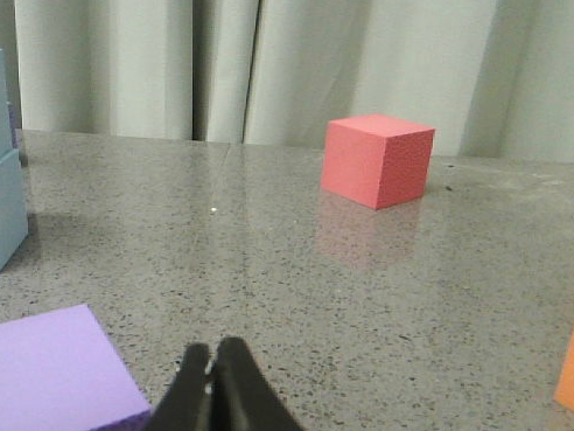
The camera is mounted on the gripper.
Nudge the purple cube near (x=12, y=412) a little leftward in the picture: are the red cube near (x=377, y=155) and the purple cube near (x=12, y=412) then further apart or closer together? Further apart
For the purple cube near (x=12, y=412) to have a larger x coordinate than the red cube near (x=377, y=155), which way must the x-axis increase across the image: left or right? Left
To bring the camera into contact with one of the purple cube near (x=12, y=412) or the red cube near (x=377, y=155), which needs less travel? The purple cube
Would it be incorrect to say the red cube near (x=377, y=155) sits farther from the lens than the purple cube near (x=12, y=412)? No
